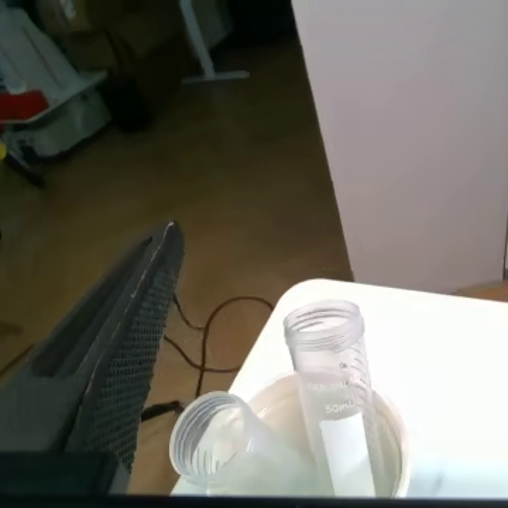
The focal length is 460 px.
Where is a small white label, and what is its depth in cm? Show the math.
Position in the image: (345, 442)
Opposite edges: (328, 461), (368, 454)
Size in pixels = √((368 − 328)² + (461 − 454)²) = 41 px
True size ≈ 1.5 cm
Depth = focal length × true size ÷ size in pixels = 460 × 1.5 ÷ 41 = 16.8 cm
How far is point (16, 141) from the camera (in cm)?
279.5
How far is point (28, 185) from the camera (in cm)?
253.3
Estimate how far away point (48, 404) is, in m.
0.069
